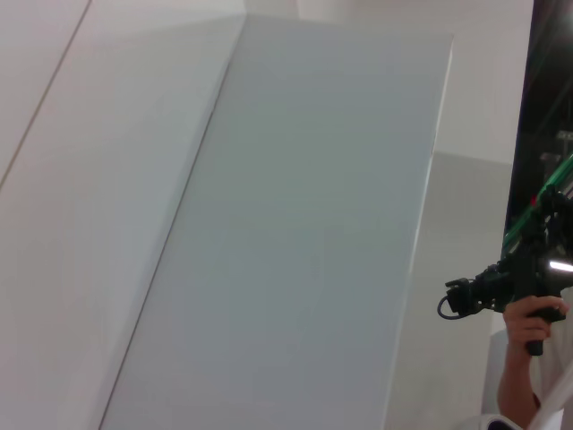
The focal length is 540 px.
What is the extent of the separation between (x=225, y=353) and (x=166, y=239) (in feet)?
0.659

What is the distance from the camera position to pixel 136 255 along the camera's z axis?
775 millimetres

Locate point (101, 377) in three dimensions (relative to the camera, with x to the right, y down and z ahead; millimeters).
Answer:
(-242, 217, 744)

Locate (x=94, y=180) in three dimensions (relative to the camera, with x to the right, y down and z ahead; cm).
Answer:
(-21.8, -4.3, 64.2)

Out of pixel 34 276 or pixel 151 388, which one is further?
pixel 151 388

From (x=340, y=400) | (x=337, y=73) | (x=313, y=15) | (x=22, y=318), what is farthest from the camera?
(x=313, y=15)

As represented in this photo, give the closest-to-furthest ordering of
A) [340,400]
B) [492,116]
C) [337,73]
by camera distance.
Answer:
[340,400] < [337,73] < [492,116]

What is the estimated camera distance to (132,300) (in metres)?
0.787

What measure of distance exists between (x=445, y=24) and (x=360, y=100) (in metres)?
1.489

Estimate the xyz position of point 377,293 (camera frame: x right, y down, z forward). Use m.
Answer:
(0.142, 0.112, 0.803)

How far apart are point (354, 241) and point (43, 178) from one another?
1.495ft

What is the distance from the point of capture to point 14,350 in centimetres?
56.0

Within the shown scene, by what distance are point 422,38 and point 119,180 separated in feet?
1.925

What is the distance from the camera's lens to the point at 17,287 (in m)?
0.547

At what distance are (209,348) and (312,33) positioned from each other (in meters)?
0.582

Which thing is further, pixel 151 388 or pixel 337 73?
pixel 337 73

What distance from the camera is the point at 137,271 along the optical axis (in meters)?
0.787

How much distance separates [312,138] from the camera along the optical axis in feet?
2.969

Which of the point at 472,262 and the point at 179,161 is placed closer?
the point at 179,161

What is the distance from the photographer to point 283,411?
76.1 centimetres

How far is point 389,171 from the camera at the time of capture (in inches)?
34.28

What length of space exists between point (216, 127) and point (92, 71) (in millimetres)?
342

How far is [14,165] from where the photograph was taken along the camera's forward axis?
0.512 meters
